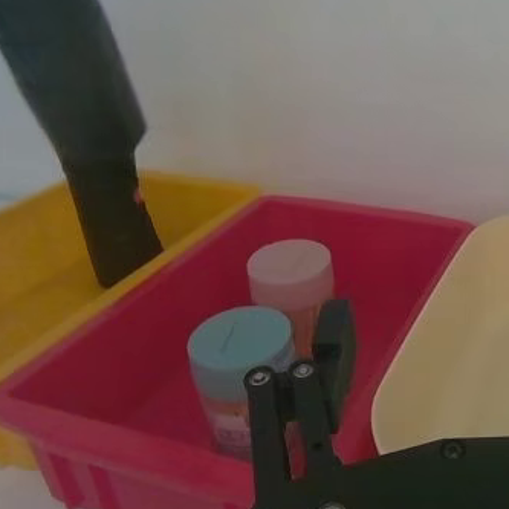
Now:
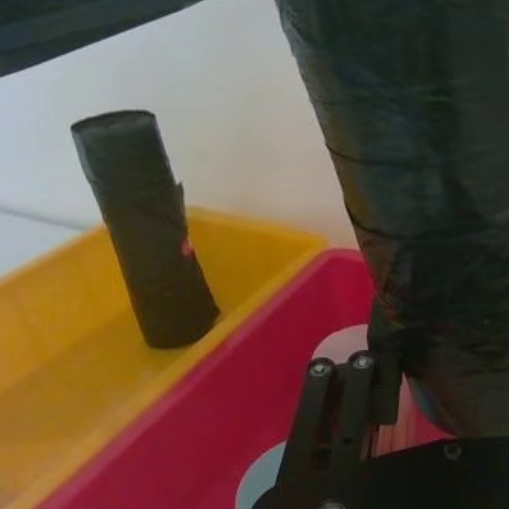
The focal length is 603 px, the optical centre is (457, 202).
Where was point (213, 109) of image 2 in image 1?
[159, 82]
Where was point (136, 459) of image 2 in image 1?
[101, 341]
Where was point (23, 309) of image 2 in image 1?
out of view
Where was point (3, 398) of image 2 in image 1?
out of view
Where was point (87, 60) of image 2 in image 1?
hidden
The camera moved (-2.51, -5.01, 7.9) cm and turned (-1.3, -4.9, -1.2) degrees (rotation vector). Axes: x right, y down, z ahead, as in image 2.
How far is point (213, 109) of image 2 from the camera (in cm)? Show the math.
Same point in image 1: (159, 82)
Lens distortion: small
Corrected for the turn = (159, 82) rotated by (1.3, 4.9, 1.2) degrees = (222, 67)
Parallax in y = 67 - 109 = -42 px
Pixels from centre = 67 - 202 = -135 px
Depth = (focal length × move down - pixels from centre × move ahead) / parallax = (603 × (-5.01) - (-135) × 7.9) / (-42) = (-3021.03 - (-1066.5)) / (-42) = -1954.53 / (-42) = 46.5 cm
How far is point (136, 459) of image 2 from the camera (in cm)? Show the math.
Same point in image 1: (101, 341)
Lens distortion: small
Corrected for the turn = (101, 341) rotated by (1.3, 4.9, 1.2) degrees = (166, 314)
Parallax in y = 314 - 459 = -145 px
Pixels from centre = 314 - 202 = 112 px
Depth = (focal length × move down - pixels from centre × move ahead) / parallax = (603 × (-5.01) - 112 × 7.9) / (-145) = (-3021.03 - 884.8) / (-145) = -3905.83 / (-145) = 26.9 cm
